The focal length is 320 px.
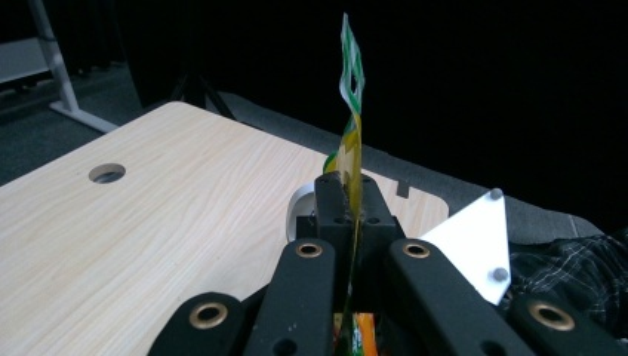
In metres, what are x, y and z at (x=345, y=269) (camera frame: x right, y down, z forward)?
(0.008, 0.024, 0.084)

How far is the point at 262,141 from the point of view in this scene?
24.62 inches

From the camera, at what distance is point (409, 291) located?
62mm

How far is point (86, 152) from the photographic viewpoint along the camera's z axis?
1.715ft

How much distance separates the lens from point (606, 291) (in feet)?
1.122

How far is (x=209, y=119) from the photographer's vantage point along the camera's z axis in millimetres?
657

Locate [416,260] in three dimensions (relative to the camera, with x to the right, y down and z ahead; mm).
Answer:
(22, 18, 69)

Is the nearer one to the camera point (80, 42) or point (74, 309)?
point (74, 309)

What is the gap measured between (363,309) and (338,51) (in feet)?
4.944

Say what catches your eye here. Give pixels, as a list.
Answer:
- pouch [354,140]

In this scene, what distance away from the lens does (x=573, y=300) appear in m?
0.337

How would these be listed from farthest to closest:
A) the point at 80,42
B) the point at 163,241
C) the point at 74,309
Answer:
the point at 80,42
the point at 163,241
the point at 74,309

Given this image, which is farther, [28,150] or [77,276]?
[28,150]

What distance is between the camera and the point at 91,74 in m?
2.070

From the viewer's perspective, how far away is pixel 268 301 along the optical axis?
57 mm

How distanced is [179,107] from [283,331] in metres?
0.701

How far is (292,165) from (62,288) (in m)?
0.363

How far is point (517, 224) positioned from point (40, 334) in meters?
1.784
